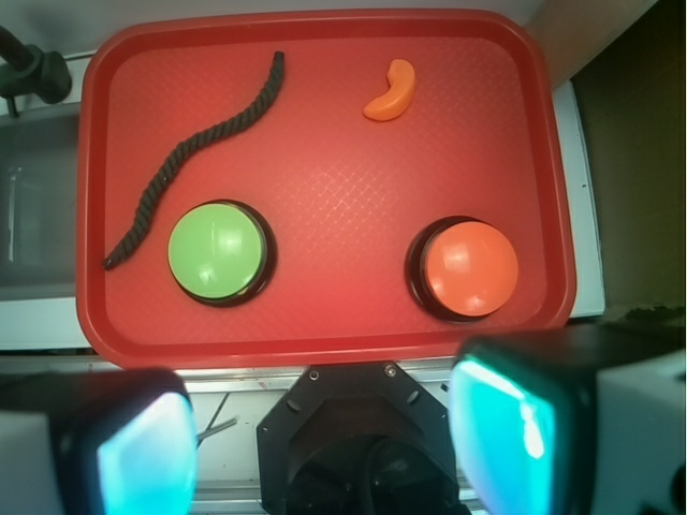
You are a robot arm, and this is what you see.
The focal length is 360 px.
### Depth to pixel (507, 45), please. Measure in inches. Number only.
12.5

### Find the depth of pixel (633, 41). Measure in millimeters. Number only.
260

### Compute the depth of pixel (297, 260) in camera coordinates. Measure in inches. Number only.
11.8

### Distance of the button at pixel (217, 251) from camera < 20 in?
Yes.

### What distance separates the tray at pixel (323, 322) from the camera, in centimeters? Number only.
29.7

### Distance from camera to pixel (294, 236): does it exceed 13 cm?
Yes.

